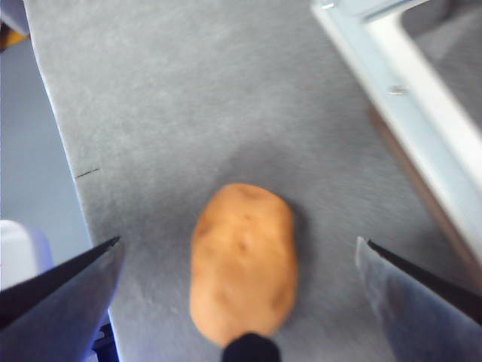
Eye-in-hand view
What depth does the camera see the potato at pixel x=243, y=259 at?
About 17.8cm.
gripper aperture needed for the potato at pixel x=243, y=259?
About 5.9cm.
